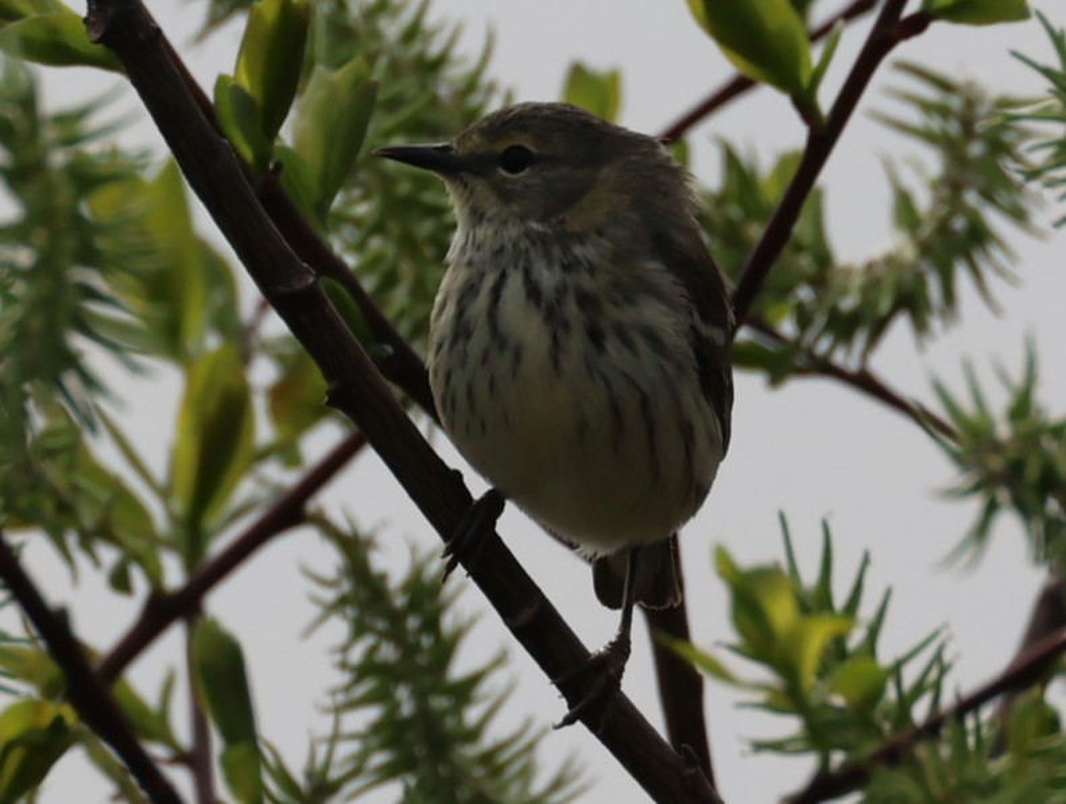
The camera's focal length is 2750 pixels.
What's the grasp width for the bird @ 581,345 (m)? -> about 0.041 m
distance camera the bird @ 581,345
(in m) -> about 0.354 m
